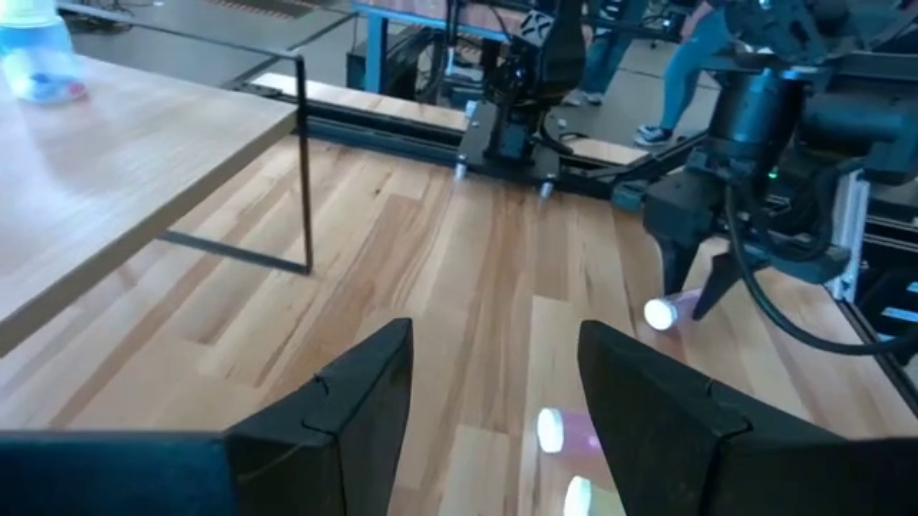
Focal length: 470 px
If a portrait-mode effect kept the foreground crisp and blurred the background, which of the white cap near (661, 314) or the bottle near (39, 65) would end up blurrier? the white cap
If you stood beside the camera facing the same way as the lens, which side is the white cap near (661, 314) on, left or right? right
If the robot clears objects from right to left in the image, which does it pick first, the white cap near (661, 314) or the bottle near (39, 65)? the white cap
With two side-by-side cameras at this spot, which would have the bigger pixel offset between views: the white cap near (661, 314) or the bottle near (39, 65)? the bottle
